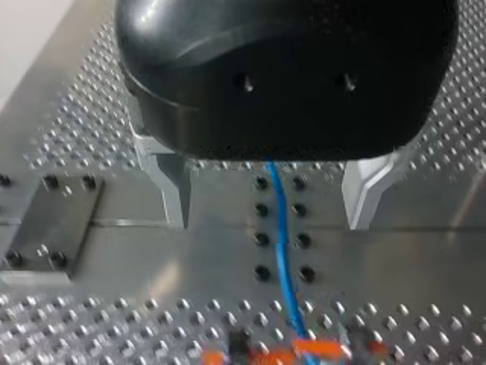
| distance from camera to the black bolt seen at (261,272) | 31 cm |
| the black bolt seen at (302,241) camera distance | 33 cm |
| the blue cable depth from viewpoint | 30 cm |
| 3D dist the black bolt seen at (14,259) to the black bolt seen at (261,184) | 19 cm |
